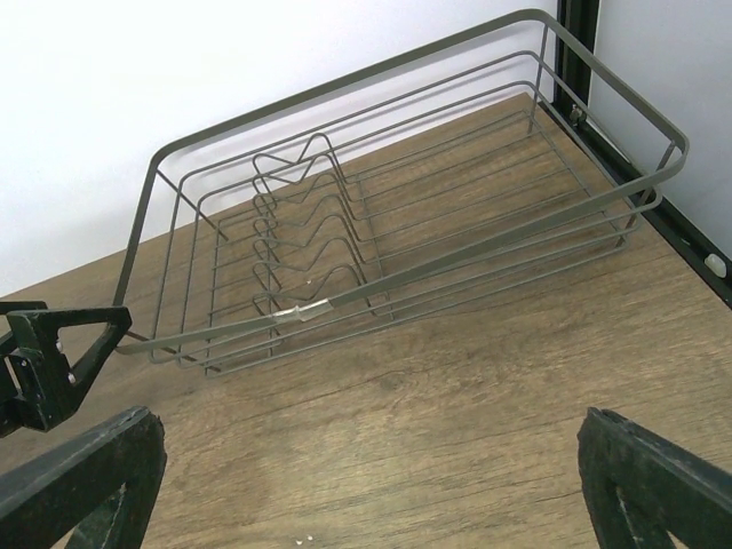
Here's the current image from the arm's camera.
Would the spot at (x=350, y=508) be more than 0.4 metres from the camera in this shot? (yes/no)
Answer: No.
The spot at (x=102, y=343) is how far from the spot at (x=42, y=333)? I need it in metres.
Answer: Roughly 0.051 metres.
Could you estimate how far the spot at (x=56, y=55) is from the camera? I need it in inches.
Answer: Roughly 15.7 inches.
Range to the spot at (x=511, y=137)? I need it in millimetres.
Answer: Roughly 488 millimetres.
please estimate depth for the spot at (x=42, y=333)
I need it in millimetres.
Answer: Roughly 245 millimetres.
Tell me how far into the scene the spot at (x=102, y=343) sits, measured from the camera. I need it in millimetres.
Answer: Roughly 294 millimetres.
